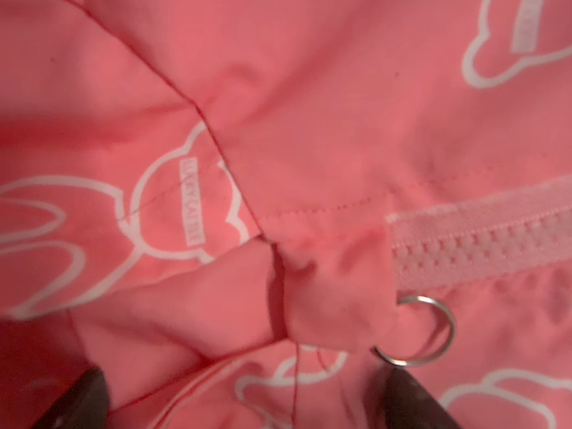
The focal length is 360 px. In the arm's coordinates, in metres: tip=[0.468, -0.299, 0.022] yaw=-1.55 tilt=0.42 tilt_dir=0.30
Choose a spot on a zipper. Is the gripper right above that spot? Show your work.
Zipper: pixel (529, 228)
Going straight down, the gripper lands at: (241, 391)
Offset right in the image ≈ 0.065 m
Offset up in the image ≈ 0.043 m
Image right, in the arm's axes = (cos(yaw), sin(yaw)) = (cos(-1.55), sin(-1.55)) = (0.021, -1.000)
Image up, in the arm's axes = (-sin(yaw), cos(yaw)) = (1.000, 0.021)
Move = offset right × image right + offset up × image up = 0.065 × (0.021, -1.000) + 0.043 × (1.000, 0.021) = (0.044, -0.064) m
New position = tip + move = (0.468, -0.299) + (0.044, -0.064) = (0.512, -0.363) m
Distance to move = √(0.044² + (-0.064)²) = 0.078 m
Lined up (within 0.02 m)? 0.078 ≥ 0.02, so no
